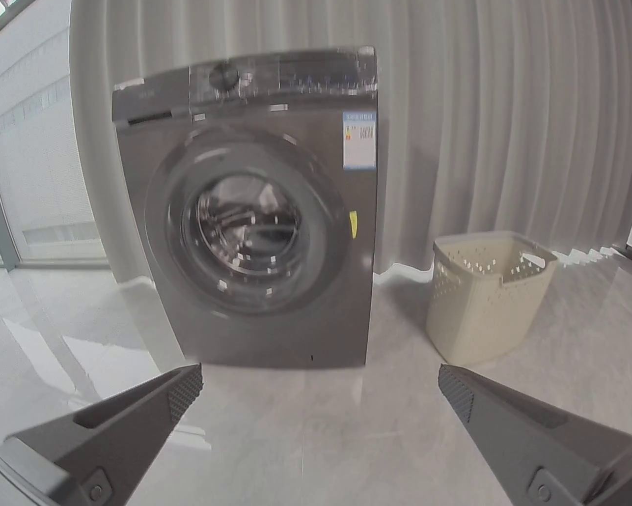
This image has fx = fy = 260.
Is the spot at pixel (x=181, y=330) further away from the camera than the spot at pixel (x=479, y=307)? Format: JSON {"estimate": true}
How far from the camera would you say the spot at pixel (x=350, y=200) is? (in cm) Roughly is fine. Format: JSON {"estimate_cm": 52}
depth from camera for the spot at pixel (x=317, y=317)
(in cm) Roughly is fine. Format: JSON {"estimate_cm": 66}
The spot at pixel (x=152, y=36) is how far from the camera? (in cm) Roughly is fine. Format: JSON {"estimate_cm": 72}
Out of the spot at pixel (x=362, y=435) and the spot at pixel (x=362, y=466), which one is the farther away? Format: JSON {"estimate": "spot at pixel (x=362, y=435)"}
